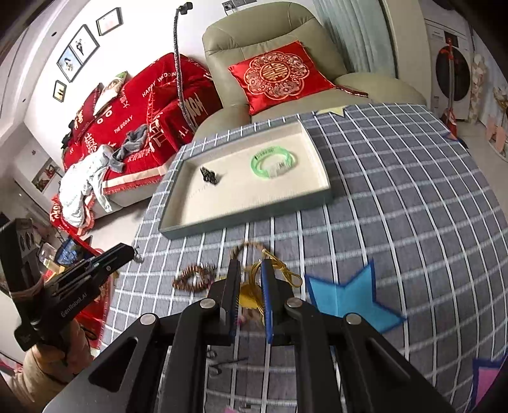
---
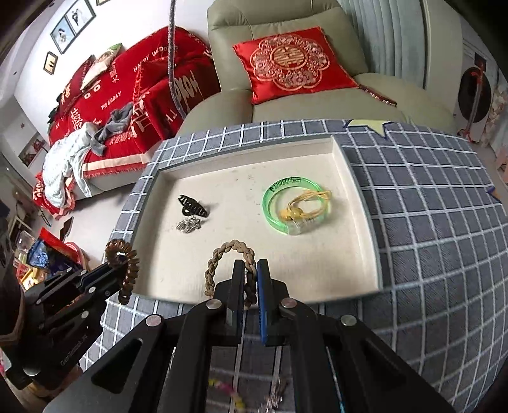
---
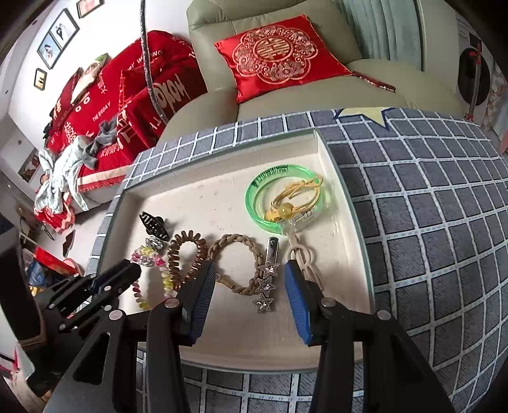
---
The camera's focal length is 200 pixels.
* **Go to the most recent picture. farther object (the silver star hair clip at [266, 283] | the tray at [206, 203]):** The tray
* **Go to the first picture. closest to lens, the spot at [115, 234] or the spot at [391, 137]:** The spot at [391, 137]
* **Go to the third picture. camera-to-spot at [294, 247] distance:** 6 inches
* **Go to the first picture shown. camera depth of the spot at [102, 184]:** 47 inches
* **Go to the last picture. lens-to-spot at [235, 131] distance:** 12 inches
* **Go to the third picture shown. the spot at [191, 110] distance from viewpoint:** 22 inches
